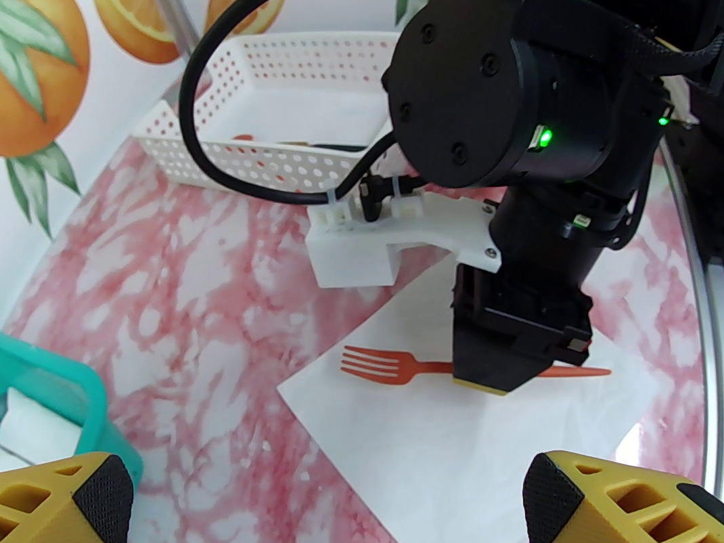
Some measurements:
As viewed by the camera, the gripper fingers sit, relative to the orange fork at x=379, y=366, on the left.
In the image, the sideways direction toward the napkin at x=436, y=455 for the gripper is right.
The napkin at x=436, y=455 is the target; the vertical direction the orange fork at x=379, y=366 needs to travel in the image is down.
